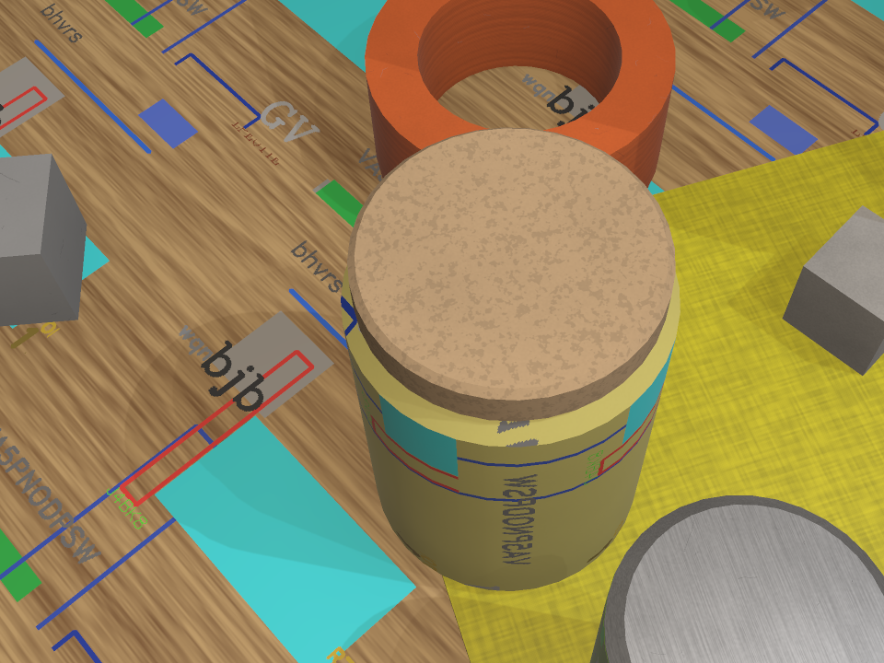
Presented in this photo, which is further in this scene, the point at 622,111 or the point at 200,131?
the point at 200,131

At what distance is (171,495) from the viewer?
1.367ft

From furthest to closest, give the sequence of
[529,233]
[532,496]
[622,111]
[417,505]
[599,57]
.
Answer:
[599,57] > [622,111] > [417,505] > [532,496] > [529,233]

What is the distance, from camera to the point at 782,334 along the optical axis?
43.8cm

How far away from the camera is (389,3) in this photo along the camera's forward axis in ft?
1.52

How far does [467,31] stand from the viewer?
1.586 feet

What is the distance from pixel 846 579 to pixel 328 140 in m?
0.30

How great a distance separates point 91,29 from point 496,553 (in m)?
0.32

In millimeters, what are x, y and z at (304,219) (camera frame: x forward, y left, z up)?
(474, 54, 44)

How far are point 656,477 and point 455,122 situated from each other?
0.14 metres

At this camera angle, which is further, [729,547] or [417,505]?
[417,505]

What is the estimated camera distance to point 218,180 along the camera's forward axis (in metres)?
0.49

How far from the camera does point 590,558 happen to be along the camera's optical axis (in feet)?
1.27

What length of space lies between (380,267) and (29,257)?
0.578 feet

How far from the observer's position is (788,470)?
1.348 feet

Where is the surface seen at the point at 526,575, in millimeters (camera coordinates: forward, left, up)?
(375, -26, -76)

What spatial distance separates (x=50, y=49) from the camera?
526 millimetres

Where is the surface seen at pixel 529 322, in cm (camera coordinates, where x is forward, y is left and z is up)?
(28.7, -2.1, 0.2)

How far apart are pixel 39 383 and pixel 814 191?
30.3 centimetres

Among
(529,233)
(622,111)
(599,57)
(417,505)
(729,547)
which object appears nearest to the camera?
(729,547)

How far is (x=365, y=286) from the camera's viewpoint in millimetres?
294

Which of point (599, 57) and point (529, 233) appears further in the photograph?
point (599, 57)
